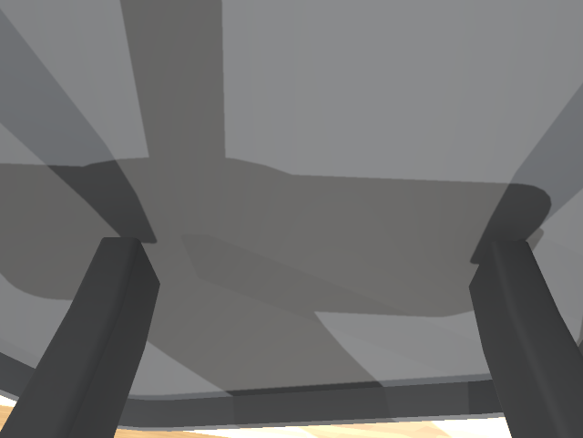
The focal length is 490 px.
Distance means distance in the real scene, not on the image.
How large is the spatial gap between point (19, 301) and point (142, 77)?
114mm

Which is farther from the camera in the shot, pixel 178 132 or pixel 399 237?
pixel 399 237

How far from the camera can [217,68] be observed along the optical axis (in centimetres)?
8.6

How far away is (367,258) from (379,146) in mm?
42

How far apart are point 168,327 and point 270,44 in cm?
12.3

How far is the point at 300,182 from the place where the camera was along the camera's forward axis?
108 mm

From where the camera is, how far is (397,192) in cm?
10.8

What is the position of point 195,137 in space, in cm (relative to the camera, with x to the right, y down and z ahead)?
(-1.9, -1.6, 10.0)

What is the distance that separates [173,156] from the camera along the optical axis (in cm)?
10.5

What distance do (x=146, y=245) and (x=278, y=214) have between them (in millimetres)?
40

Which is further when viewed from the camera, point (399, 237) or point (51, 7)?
point (399, 237)

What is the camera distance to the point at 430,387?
0.202 m

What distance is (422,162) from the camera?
0.100 metres

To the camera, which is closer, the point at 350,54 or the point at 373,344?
the point at 350,54

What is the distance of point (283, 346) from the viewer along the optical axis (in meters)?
0.182

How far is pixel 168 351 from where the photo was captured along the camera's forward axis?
0.194 meters

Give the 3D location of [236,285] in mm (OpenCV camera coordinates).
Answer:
(-16, 20, 147)

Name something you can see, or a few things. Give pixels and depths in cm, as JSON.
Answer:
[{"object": "tray", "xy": [301, 189], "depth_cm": 11.0}]
